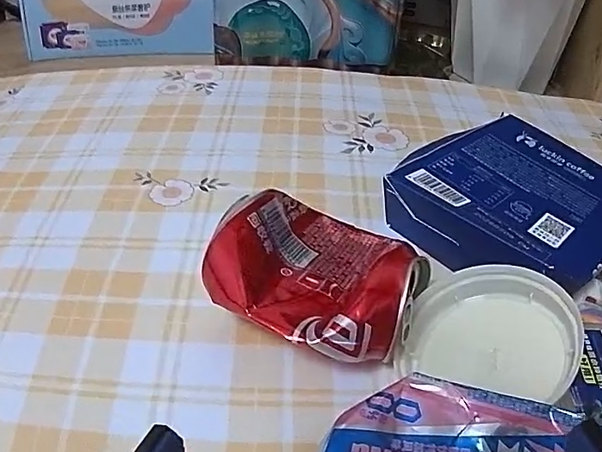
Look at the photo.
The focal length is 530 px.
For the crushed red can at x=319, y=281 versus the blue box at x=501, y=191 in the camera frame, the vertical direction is down.
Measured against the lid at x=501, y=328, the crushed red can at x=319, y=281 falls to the left in the image.
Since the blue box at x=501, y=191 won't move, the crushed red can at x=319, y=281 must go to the right in the image to meet it.
